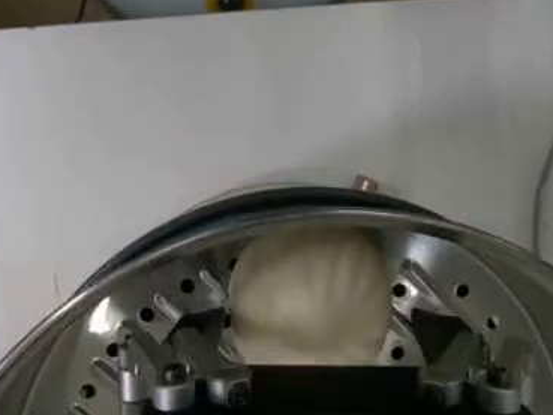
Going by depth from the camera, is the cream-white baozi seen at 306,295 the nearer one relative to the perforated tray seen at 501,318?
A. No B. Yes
B. Yes

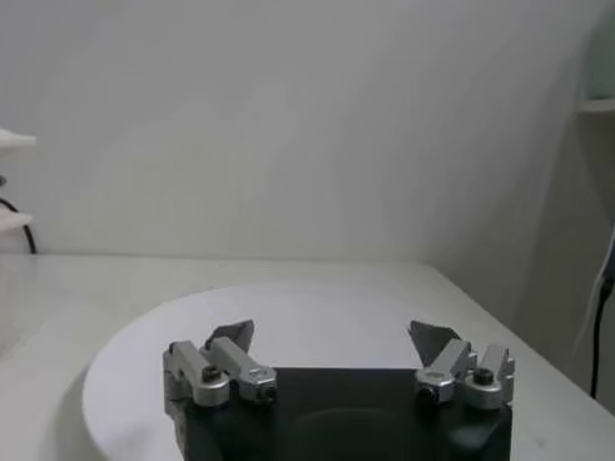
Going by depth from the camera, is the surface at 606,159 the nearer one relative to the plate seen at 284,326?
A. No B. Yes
A. No

